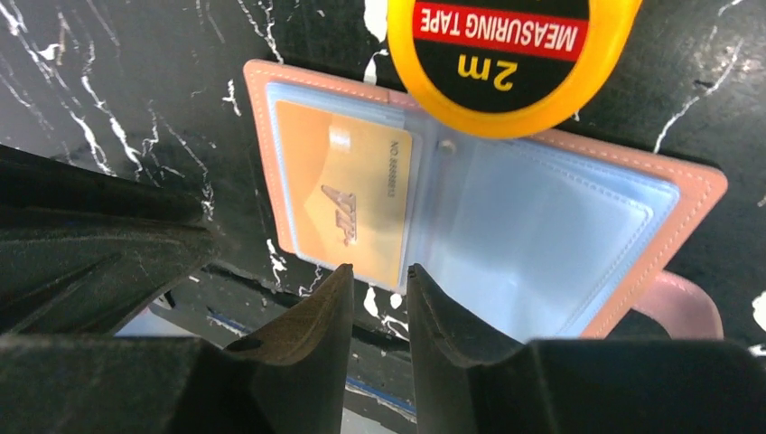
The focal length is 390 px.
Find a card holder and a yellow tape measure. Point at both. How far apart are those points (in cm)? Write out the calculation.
Card holder: at (544, 221), depth ≈ 13.2 cm
Yellow tape measure: at (503, 62), depth ≈ 9.3 cm
Gap in the image plane ≈ 4.6 cm
Depth gap = 13.2 − 9.3 = 3.9 cm
Distance = √(gap in the image plane² + depth gap²) = √(4.6² + 3.9²) = 6.0 cm
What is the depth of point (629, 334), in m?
0.159
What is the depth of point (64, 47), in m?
0.193
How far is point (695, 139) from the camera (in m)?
0.105
